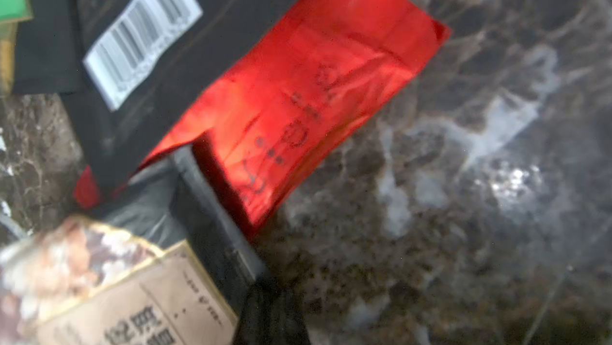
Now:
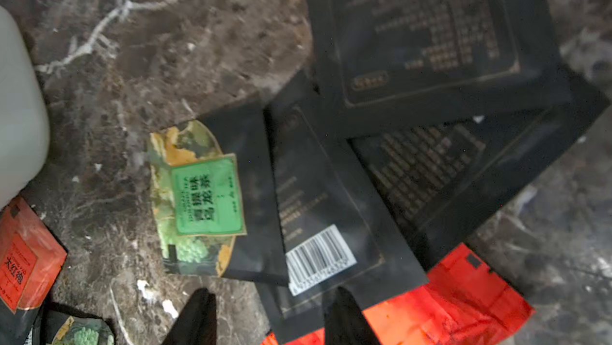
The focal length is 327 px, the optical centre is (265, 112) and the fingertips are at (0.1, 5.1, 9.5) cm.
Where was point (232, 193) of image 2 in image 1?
out of view
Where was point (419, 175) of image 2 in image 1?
out of view
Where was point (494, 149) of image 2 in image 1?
out of view
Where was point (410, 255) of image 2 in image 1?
out of view
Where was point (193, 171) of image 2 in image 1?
out of view
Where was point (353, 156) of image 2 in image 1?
out of view
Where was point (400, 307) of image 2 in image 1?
[256, 61]
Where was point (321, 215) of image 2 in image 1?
out of view
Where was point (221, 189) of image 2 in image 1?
out of view
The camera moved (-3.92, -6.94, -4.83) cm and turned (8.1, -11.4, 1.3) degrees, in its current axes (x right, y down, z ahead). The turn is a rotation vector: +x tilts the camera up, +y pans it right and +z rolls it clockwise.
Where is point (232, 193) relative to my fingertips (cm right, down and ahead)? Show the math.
Match in image 1: out of view, so can't triangulate
Estimated depth ≈ 16.7 cm
Right of the camera ≈ -1.7 cm
Down from the camera ≈ 3.9 cm
Offset = (right, down, depth) - fingertips = (-1.7, 3.9, 16.7) - (0.1, 5.1, 9.5) = (-1.8, -1.2, 7.2) cm
Would closing now pinch that exact spot? no
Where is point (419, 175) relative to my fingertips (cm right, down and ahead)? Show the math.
Match in image 1: out of view, so can't triangulate
Estimated depth ≈ 12.3 cm
Right of the camera ≈ 5.8 cm
Down from the camera ≈ 2.2 cm
Offset = (right, down, depth) - fingertips = (5.8, 2.2, 12.3) - (0.1, 5.1, 9.5) = (5.7, -2.9, 2.8) cm
Would closing now pinch that exact spot? no
